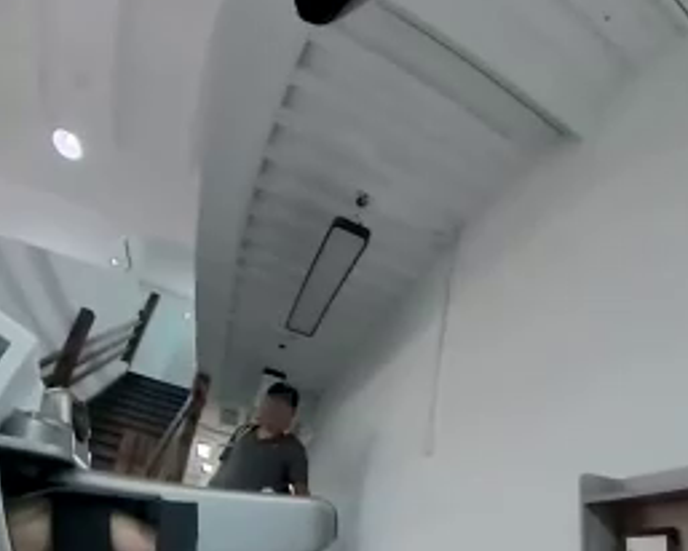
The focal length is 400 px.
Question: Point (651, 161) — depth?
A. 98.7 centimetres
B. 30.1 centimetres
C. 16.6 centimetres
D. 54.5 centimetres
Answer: A.

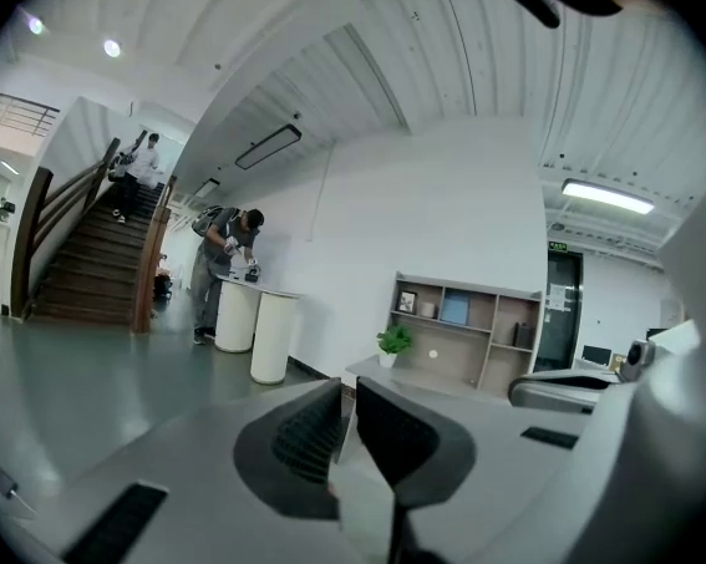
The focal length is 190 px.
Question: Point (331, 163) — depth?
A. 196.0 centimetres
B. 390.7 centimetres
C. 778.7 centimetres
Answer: A.

